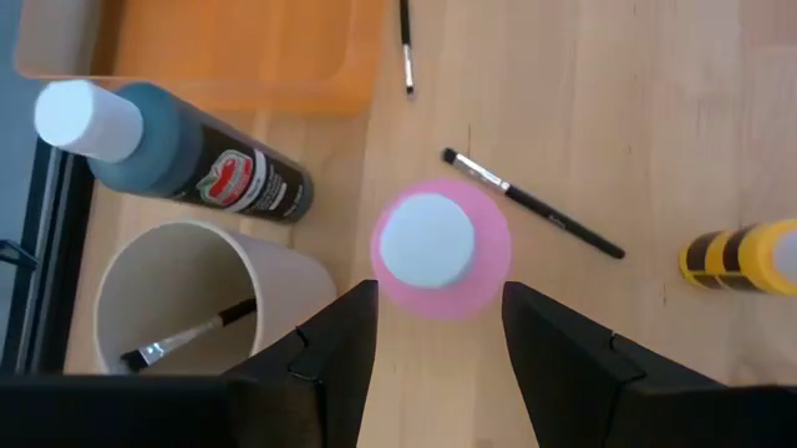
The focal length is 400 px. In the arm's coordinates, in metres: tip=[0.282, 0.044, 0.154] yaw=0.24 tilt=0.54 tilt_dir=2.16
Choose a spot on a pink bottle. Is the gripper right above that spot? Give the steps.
Pink bottle: pixel (442, 250)
Going straight down, the gripper lands at: (445, 297)
Gap right in the image ≈ 0.001 m
Gap up in the image ≈ 0.013 m
Image right, in the arm's axes = (cos(yaw), sin(yaw)) = (cos(0.24), sin(0.24)) = (0.971, 0.238)
Image up, in the arm's axes = (-sin(yaw), cos(yaw)) = (-0.238, 0.971)
Move = gap right * image right + gap up * image up = 0.001 * (0.971, 0.238) + 0.013 * (-0.238, 0.971) = (-0.002, 0.013) m
Target = tip + move = (0.282, 0.044) + (-0.002, 0.013) = (0.280, 0.057) m
Distance to move = sqrt((-0.002)^2 + 0.013^2) = 0.013 m
Lined up (within 0.02 m)? 0.013 < 0.02, so yes
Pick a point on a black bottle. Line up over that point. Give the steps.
Black bottle: pixel (176, 149)
Going straight down, the gripper lands at: (445, 297)
Gap right in the image ≈ -0.116 m
Gap up in the image ≈ 0.062 m
Image right, in the arm's axes = (cos(yaw), sin(yaw)) = (cos(0.24), sin(0.24)) = (0.971, 0.238)
Image up, in the arm's axes = (-sin(yaw), cos(yaw)) = (-0.238, 0.971)
Move = gap right * image right + gap up * image up = -0.116 * (0.971, 0.238) + 0.062 * (-0.238, 0.971) = (-0.127, 0.033) m
Target = tip + move = (0.282, 0.044) + (-0.127, 0.033) = (0.155, 0.077) m
Distance to move = sqrt((-0.127)^2 + 0.033^2) = 0.131 m
Lined up before moving (within 0.02 m)? 0.131 >= 0.02, so no
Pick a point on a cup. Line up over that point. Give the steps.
Cup: pixel (118, 280)
Going straight down, the gripper lands at: (445, 297)
Gap right in the image ≈ -0.154 m
Gap up in the image ≈ 0.007 m
Image right, in the arm's axes = (cos(yaw), sin(yaw)) = (cos(0.24), sin(0.24)) = (0.971, 0.238)
Image up, in the arm's axes = (-sin(yaw), cos(yaw)) = (-0.238, 0.971)
Move = gap right * image right + gap up * image up = -0.154 * (0.971, 0.238) + 0.007 * (-0.238, 0.971) = (-0.151, -0.030) m
Target = tip + move = (0.282, 0.044) + (-0.151, -0.030) = (0.131, 0.014) m
Distance to move = sqrt((-0.151)^2 + (-0.030)^2) = 0.154 m
Lined up before moving (within 0.02 m)? 0.154 >= 0.02, so no
